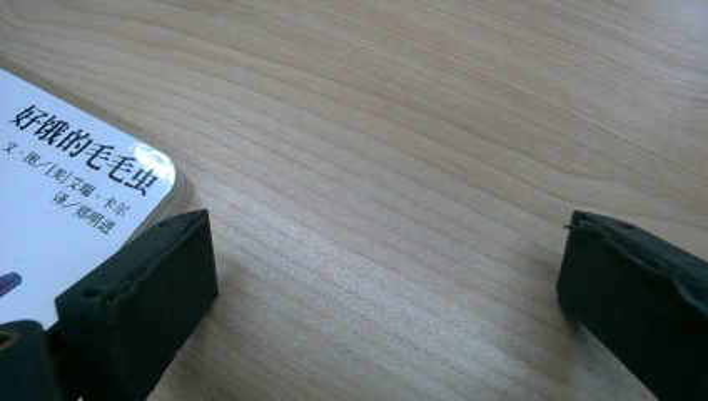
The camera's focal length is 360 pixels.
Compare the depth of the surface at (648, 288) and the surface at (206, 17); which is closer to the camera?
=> the surface at (648, 288)
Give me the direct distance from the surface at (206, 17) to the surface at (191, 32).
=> around 10 mm
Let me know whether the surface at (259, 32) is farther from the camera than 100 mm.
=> yes
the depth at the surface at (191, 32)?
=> around 141 mm
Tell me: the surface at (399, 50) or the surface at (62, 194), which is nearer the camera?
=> the surface at (62, 194)
